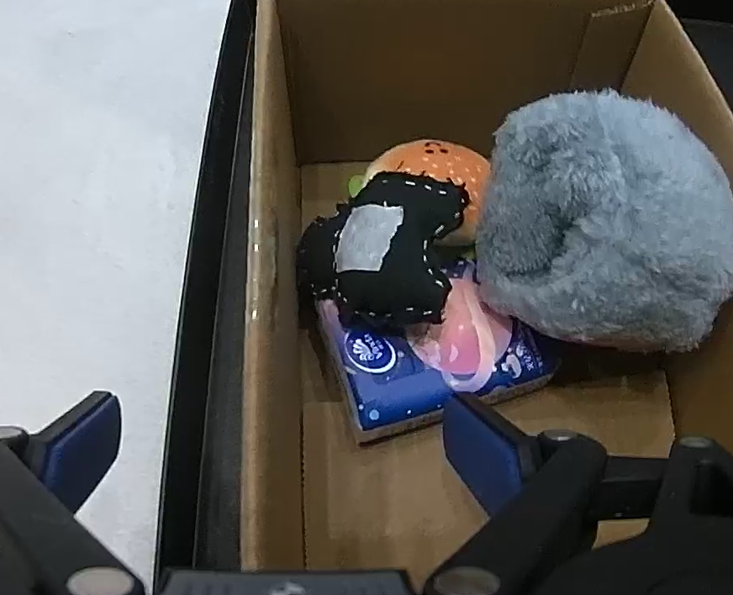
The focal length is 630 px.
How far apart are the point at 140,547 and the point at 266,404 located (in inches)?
4.39

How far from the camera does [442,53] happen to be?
0.22 m

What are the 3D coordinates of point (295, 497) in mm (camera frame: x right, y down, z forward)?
(-19, 56, 167)

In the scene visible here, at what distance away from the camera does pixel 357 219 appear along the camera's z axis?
202mm

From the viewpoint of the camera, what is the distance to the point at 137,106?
306 millimetres

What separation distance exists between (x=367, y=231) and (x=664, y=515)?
0.14 metres

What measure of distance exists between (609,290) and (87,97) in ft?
0.95

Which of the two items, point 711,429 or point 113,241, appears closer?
point 711,429

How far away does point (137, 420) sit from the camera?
0.725 ft

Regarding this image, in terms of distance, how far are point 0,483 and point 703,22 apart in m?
0.42

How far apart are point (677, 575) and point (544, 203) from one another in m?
0.13

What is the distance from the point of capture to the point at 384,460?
207 millimetres

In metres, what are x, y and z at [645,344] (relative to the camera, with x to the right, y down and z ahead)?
(0.085, 0.015, 0.176)

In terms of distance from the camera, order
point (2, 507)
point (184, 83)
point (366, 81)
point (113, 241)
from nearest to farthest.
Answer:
point (2, 507), point (366, 81), point (113, 241), point (184, 83)

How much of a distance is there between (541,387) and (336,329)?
7.7 cm

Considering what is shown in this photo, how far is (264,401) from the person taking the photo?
0.419ft

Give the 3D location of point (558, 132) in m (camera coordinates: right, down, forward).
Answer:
(0.055, -0.045, 0.165)

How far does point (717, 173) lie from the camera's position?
0.16 metres

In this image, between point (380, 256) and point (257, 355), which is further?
point (380, 256)

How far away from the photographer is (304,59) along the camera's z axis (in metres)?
0.22

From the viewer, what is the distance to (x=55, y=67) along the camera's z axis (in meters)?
0.33

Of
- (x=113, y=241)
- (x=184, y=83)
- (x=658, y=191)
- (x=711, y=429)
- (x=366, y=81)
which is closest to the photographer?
(x=658, y=191)

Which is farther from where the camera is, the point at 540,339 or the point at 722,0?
the point at 722,0
